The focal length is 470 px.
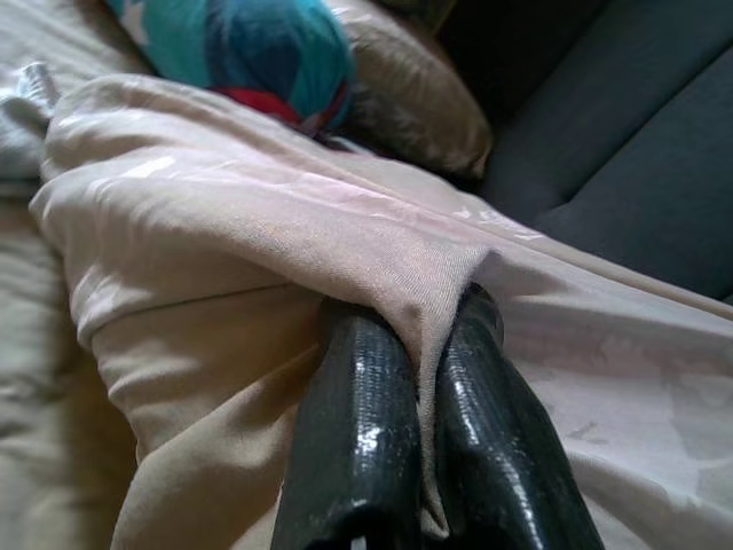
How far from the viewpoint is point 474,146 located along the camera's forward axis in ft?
2.78

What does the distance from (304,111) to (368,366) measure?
0.51 metres

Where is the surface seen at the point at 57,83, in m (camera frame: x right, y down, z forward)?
(-0.316, -0.195, 0.467)

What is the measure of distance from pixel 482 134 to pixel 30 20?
67.8 centimetres

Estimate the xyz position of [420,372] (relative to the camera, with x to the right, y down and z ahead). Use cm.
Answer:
(0.7, 1.4, 6.4)

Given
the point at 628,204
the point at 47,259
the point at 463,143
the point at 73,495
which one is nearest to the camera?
the point at 73,495

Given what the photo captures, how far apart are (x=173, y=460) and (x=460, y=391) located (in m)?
0.07

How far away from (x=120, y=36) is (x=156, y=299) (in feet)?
1.94

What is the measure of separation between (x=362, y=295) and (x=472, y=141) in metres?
0.83

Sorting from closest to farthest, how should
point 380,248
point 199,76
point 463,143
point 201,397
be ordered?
point 380,248
point 201,397
point 199,76
point 463,143

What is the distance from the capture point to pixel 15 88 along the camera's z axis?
42.8 cm

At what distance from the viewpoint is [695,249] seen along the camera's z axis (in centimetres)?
50.1

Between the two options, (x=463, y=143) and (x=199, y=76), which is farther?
(x=463, y=143)

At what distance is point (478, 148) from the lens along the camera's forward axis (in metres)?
0.85

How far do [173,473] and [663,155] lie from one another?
65.8 centimetres

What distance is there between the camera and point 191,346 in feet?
0.41

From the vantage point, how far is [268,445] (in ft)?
0.30

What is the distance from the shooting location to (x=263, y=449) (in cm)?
9.2

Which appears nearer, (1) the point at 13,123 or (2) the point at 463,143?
(1) the point at 13,123

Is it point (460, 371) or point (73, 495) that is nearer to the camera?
point (460, 371)

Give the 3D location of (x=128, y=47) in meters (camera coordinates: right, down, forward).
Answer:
(-0.300, -0.284, 0.573)

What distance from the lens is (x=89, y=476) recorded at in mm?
265

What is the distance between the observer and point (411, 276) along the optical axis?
73 mm
